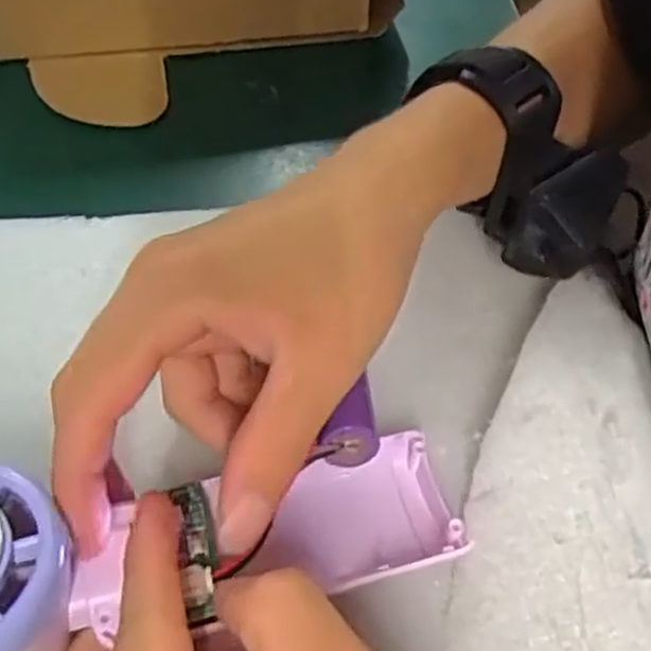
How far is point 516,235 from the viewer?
27.7 cm

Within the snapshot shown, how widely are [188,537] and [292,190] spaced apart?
0.342 feet

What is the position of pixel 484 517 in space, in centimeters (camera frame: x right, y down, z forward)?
(5.0, 5.8, 24.4)

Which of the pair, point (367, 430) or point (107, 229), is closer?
point (367, 430)

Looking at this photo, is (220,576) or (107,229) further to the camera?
(107,229)

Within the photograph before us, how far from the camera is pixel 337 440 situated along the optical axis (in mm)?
232

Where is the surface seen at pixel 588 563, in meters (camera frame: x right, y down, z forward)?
(0.078, 0.069, 0.233)

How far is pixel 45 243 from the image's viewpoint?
31.0 centimetres

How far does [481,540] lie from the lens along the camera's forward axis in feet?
0.792

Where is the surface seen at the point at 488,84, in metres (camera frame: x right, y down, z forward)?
(0.060, -0.089, 0.268)

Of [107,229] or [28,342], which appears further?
[107,229]

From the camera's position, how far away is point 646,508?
24.1cm

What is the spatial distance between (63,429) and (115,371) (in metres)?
0.020

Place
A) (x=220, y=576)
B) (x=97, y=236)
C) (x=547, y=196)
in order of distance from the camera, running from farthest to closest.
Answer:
(x=97, y=236) > (x=547, y=196) > (x=220, y=576)

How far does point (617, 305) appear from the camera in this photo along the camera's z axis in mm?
292

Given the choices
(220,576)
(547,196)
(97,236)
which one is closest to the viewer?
(220,576)

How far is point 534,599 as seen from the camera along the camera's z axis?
23.1 centimetres

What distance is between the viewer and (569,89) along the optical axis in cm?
30.1

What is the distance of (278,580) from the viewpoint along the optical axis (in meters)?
0.191

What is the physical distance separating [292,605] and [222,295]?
79 millimetres

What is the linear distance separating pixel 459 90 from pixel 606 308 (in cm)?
10.1

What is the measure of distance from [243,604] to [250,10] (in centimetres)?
29.6

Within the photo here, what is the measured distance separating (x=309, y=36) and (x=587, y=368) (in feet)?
0.775
